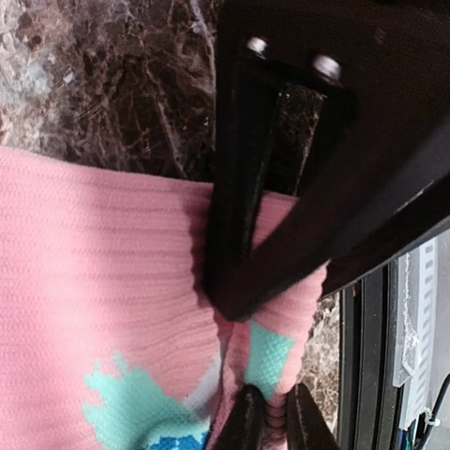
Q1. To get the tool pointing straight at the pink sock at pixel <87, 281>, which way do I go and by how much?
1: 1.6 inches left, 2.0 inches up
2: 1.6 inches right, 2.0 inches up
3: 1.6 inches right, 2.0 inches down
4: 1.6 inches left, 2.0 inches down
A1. 1

